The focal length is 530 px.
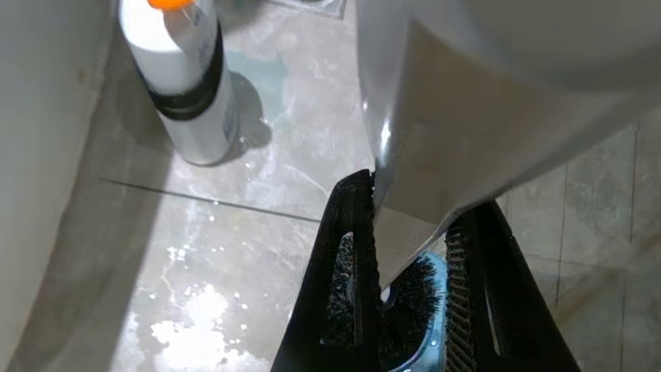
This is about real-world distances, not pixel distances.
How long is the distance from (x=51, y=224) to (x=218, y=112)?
0.205 m

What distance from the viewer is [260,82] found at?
23.37 inches

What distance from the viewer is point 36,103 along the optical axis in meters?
0.487

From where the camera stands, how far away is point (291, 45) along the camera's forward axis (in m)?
0.601

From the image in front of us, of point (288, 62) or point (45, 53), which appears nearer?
point (45, 53)

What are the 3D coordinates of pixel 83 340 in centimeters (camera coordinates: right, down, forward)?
(-23.5, 14.7, 50.7)

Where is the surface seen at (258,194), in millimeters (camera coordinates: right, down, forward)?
(-75, 8, 559)

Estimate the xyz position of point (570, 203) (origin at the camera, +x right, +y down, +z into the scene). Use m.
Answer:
(0.256, 0.018, 0.553)

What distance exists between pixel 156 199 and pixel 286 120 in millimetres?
158

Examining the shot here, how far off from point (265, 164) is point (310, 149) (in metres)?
0.050

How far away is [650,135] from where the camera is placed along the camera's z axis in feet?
1.916

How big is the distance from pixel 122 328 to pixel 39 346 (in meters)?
0.076

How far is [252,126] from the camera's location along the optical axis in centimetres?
58.0

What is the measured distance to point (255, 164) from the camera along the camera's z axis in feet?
1.860

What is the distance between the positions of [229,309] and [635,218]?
0.442 metres

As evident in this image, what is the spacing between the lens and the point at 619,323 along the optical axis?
1.734 ft

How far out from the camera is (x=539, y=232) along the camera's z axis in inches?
21.34

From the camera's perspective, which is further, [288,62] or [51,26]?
[288,62]

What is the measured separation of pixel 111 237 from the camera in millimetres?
537

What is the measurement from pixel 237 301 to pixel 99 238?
0.151 m
